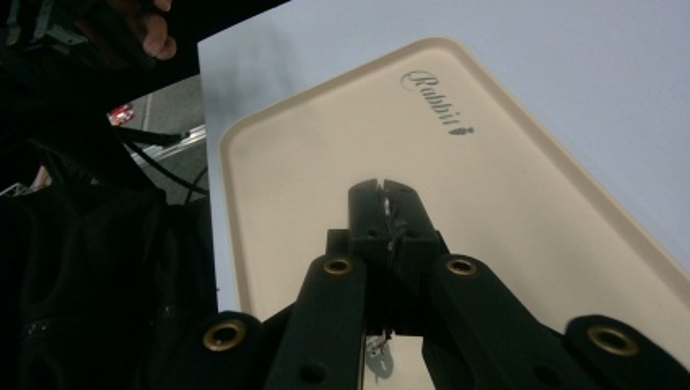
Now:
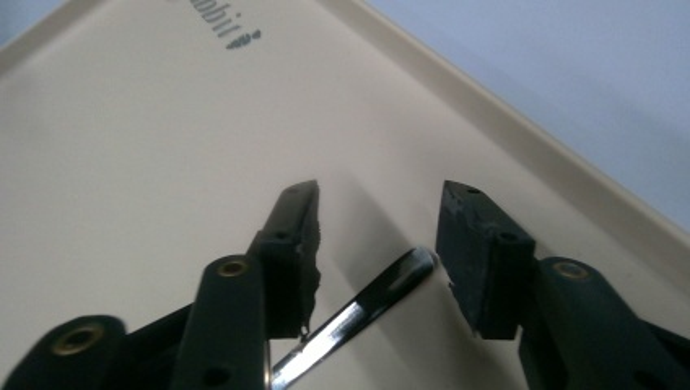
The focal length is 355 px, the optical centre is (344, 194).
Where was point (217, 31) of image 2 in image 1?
[442, 120]
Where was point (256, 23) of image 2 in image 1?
[470, 122]
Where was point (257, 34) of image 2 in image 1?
[471, 130]
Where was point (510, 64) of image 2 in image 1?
[634, 193]
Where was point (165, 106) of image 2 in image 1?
[406, 158]
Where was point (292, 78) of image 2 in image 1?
[493, 164]
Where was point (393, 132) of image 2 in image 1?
[556, 213]
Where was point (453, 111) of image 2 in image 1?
[595, 211]
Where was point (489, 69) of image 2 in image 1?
[620, 192]
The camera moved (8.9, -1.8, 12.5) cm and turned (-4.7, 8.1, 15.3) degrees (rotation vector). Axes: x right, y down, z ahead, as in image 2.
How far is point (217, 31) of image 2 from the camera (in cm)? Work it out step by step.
Match in image 1: (442, 120)
Lens distortion: small
Without the rotation = (442, 120) rotated by (4.7, -8.1, -15.3) degrees = (365, 75)
Disparity in x = 365 - 217 = 148 px
Pixels from centre = 365 - 344 = 21 px
Depth = (focal length · move right - pixels from centre · move ahead) / disparity = (355 · 8.9 - 21 · 12.5) / 148 = (3159.5 - 262.5) / 148 = 2897 / 148 = 19.6 cm
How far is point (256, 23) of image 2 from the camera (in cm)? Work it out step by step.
Match in image 1: (470, 122)
Lens distortion: small
Without the rotation = (470, 122) rotated by (4.7, -8.1, -15.3) degrees = (392, 70)
Disparity in x = 392 - 256 = 136 px
Pixels from centre = 392 - 344 = 48 px
Depth = (focal length · move right - pixels from centre · move ahead) / disparity = (355 · 8.9 - 48 · 12.5) / 136 = (3159.5 - 600) / 136 = 2559.5 / 136 = 18.8 cm
